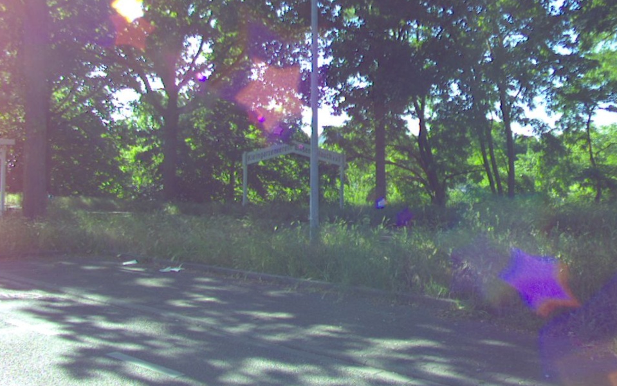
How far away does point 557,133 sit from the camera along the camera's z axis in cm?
2269

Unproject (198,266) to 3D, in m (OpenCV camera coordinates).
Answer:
(-1.76, 1.14, 10.38)

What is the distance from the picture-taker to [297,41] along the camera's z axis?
957 inches

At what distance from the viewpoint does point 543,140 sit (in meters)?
19.5

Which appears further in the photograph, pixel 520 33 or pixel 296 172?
pixel 296 172

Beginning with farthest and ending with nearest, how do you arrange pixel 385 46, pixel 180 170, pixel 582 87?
1. pixel 180 170
2. pixel 582 87
3. pixel 385 46

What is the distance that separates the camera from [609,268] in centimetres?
659

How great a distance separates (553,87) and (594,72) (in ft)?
15.0

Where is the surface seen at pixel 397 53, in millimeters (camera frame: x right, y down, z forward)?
(1957, -2978, 13885)

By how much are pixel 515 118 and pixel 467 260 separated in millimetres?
14340

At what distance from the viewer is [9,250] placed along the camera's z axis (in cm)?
1196

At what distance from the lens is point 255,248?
9.66m

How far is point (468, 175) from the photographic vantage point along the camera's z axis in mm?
25083

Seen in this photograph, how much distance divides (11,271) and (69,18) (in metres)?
9.39

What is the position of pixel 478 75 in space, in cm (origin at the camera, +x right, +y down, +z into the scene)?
(410, -275, 1527)

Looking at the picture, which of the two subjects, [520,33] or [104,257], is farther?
[520,33]

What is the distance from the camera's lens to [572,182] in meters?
20.9

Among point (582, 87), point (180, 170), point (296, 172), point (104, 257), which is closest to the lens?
point (104, 257)

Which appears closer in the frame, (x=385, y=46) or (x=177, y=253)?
(x=177, y=253)

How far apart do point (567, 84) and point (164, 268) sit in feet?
63.4

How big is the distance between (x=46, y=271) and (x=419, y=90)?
27.0 ft

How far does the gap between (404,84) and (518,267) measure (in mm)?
6850

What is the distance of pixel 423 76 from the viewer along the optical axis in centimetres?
1457
